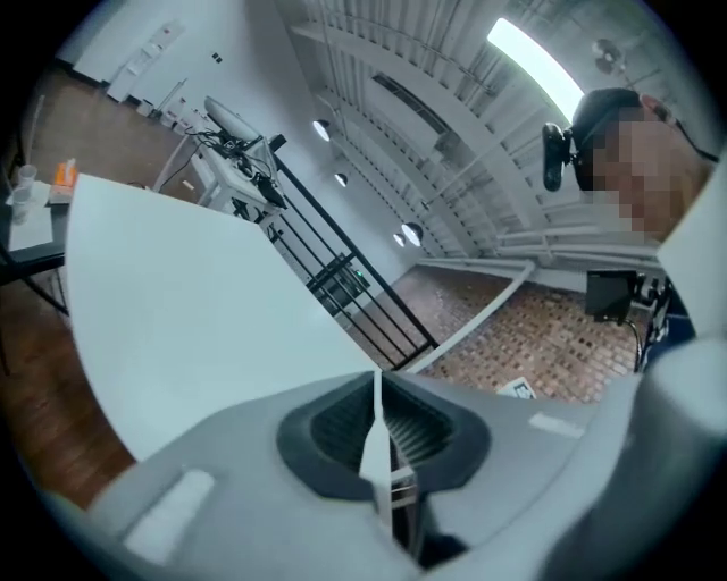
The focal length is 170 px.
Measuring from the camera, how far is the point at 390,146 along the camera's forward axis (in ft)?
8.580

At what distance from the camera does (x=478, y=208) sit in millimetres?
1986

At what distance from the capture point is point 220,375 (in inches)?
6.81

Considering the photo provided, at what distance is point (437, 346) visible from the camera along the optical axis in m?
1.820

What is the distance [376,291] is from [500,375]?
4265 millimetres

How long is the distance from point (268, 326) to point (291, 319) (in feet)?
0.269

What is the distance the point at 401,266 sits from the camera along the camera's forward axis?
4.607 meters

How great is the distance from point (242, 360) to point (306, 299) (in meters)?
0.316

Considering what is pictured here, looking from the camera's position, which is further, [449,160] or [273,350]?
[449,160]

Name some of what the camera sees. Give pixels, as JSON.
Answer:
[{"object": "table", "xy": [183, 305]}]

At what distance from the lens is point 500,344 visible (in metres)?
1.307

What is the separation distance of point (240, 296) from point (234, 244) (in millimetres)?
171

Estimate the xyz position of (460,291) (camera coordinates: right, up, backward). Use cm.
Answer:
(147.3, -2.7, -254.4)

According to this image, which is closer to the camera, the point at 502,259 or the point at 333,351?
the point at 333,351

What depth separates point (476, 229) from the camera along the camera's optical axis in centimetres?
268.0

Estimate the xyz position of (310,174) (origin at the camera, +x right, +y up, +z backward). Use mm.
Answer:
(-1551, 3115, -3984)

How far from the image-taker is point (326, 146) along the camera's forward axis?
12.304ft
